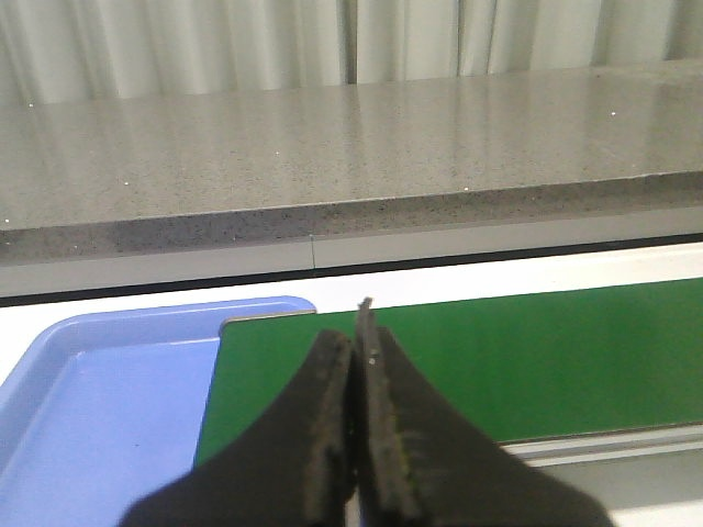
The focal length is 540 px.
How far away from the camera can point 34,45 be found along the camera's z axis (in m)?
1.041

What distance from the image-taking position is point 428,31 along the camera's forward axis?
3.657 feet

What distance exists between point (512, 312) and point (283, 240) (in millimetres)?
272

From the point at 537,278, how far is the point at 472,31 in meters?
0.713

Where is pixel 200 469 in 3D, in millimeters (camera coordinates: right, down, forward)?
(-18, 27, 65)

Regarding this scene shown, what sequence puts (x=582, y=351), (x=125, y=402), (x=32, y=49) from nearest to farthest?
1. (x=582, y=351)
2. (x=125, y=402)
3. (x=32, y=49)

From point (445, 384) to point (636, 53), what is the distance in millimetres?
1097

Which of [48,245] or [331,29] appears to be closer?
[48,245]

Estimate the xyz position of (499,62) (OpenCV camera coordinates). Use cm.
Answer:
(31.6, -38.6, 117.0)

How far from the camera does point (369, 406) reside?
8.3 centimetres

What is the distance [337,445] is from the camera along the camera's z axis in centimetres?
7.3

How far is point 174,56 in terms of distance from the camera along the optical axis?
1105 mm

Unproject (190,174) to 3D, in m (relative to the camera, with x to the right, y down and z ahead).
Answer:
(-0.204, -0.086, 0.686)

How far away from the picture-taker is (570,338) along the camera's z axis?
1.296 ft

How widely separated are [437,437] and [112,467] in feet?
1.306

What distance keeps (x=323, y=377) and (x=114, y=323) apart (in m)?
0.476

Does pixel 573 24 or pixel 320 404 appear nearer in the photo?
pixel 320 404

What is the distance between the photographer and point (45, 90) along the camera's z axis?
1082 mm

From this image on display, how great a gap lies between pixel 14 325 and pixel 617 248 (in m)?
0.672

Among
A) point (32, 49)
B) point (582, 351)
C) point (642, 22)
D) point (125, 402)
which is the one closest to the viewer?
point (582, 351)

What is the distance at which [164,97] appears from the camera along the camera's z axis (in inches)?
44.03

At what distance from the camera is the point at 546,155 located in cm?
67.9

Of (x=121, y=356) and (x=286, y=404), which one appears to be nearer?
(x=286, y=404)
